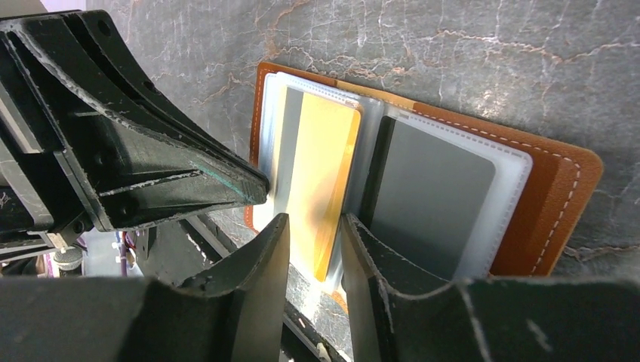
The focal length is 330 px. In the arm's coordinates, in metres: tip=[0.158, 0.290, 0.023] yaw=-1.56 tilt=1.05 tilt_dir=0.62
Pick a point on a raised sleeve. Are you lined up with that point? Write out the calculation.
Raised sleeve: pixel (320, 173)
Going straight down, the gripper lands at: (321, 218)
Offset right in the image ≈ 0.001 m
Offset up in the image ≈ 0.021 m
Image right, in the arm's axes = (cos(yaw), sin(yaw)) = (cos(-1.56), sin(-1.56)) = (0.011, -1.000)
Image up, in the arm's axes = (-sin(yaw), cos(yaw)) = (1.000, 0.011)
Move = offset right · image right + offset up · image up = 0.001 · (0.011, -1.000) + 0.021 · (1.000, 0.011) = (0.021, -0.001) m
New position = tip + move = (0.158, 0.290) + (0.021, -0.001) = (0.179, 0.289) m
Distance to move = √(0.021² + (-0.001)²) = 0.021 m
Lined up (within 0.02 m)? 0.021 ≥ 0.02, so no
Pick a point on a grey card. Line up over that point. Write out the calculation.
Grey card: pixel (430, 196)
Going straight down, the gripper lands at: (321, 218)
Offset right in the image ≈ 0.052 m
Offset up in the image ≈ 0.015 m
Image right, in the arm's axes = (cos(yaw), sin(yaw)) = (cos(-1.56), sin(-1.56)) = (0.011, -1.000)
Image up, in the arm's axes = (-sin(yaw), cos(yaw)) = (1.000, 0.011)
Move = offset right · image right + offset up · image up = 0.052 · (0.011, -1.000) + 0.015 · (1.000, 0.011) = (0.016, -0.052) m
New position = tip + move = (0.158, 0.290) + (0.016, -0.052) = (0.174, 0.238) m
Distance to move = √(0.016² + (-0.052)²) = 0.054 m
Lined up already (within 0.02 m)? 0.054 ≥ 0.02, so no
